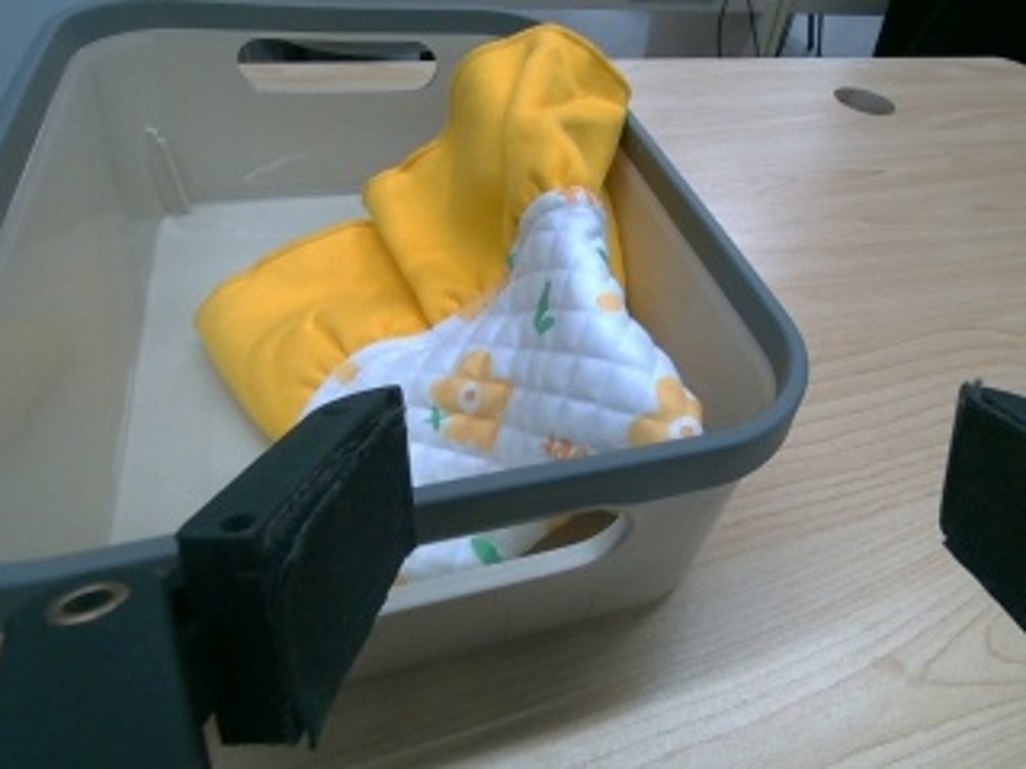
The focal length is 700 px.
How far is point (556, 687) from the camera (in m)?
0.196
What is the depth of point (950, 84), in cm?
59.9
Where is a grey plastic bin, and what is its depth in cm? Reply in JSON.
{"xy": [158, 165], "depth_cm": 29.8}
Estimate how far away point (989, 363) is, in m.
0.327
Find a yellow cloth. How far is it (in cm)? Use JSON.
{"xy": [363, 283], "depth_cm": 25.4}
